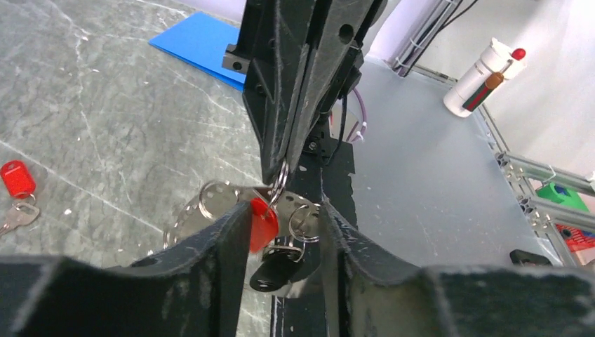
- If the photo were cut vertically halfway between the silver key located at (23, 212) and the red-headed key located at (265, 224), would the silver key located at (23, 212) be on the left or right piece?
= left
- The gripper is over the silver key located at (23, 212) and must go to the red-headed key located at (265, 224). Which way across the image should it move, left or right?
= right
